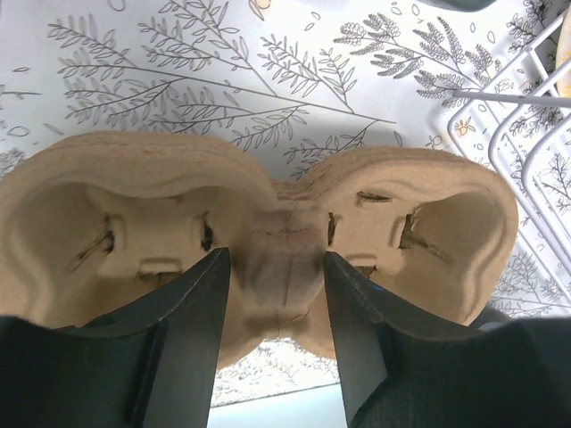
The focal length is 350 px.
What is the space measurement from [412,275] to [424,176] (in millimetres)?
74

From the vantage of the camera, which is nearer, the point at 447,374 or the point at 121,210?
the point at 447,374

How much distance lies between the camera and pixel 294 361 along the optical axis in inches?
10.52

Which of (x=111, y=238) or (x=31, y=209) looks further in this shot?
(x=111, y=238)

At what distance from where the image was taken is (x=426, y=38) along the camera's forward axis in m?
0.177

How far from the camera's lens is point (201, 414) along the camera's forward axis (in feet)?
0.330

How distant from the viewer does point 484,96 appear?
0.550 ft

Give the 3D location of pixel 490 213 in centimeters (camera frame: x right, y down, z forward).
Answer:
(9.3, -0.2, 15.2)

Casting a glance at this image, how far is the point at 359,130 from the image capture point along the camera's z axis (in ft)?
0.633

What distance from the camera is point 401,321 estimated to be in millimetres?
75

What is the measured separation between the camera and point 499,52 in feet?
0.615

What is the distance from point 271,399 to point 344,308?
0.715 ft

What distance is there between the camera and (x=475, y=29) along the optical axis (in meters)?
0.180

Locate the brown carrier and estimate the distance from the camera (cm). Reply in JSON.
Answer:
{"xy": [268, 205], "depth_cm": 13.4}

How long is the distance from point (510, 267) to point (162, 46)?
0.281 meters

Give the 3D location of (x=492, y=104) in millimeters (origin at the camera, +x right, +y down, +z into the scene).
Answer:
(124, -65, 201)

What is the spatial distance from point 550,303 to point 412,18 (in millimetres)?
270

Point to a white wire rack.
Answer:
[526,116]

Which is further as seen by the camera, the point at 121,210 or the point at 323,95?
the point at 323,95
